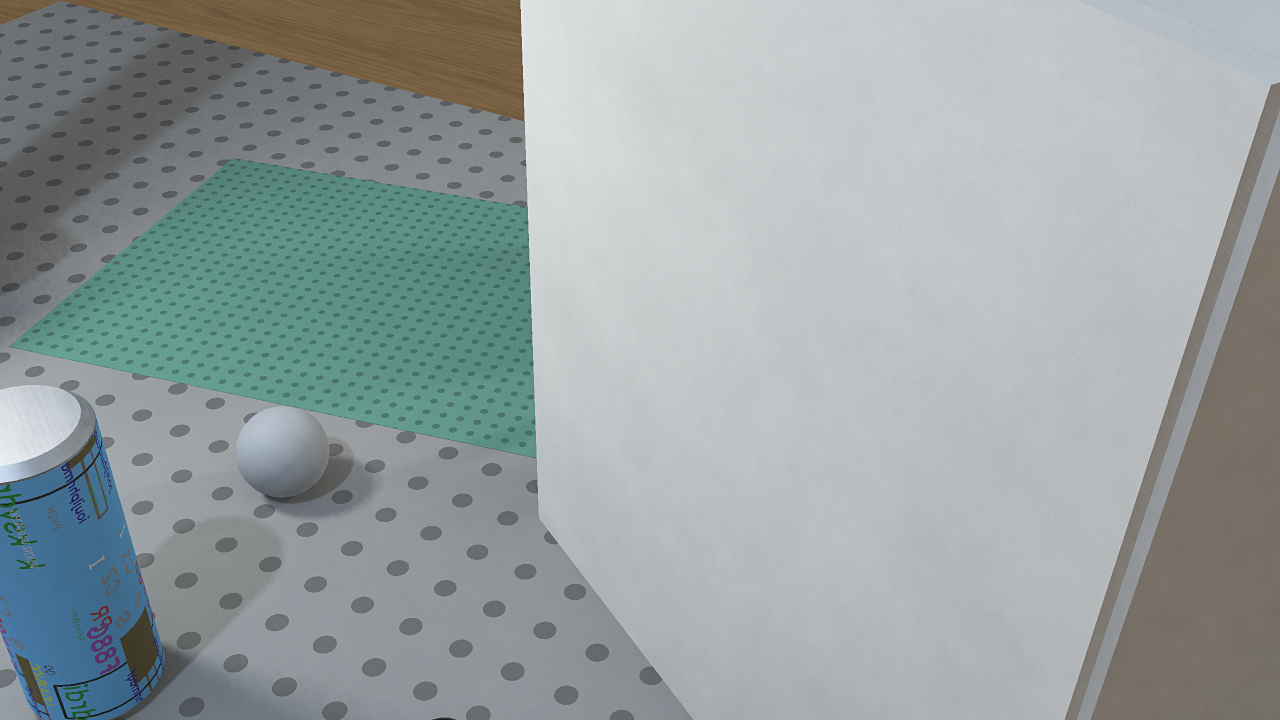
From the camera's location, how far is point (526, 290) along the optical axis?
77.3cm

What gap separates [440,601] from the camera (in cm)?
57.2

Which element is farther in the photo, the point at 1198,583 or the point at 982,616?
the point at 982,616

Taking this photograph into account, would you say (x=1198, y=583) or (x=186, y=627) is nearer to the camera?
(x=1198, y=583)

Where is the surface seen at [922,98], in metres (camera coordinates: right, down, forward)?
(0.064, -0.059, 0.298)

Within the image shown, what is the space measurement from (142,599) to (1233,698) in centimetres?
38.5

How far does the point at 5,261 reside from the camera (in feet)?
2.585

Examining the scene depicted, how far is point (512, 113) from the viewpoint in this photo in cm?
309.7

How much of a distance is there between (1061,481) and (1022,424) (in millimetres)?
16

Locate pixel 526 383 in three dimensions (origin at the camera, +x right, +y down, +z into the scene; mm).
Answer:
(-61, 13, 700)

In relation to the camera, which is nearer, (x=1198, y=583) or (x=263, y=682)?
(x=1198, y=583)

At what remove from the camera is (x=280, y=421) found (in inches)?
23.74

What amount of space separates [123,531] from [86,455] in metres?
0.045

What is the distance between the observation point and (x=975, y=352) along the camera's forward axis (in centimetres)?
30.8

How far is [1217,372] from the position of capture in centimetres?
25.8

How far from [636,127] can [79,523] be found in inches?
9.42

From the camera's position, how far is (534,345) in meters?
0.555
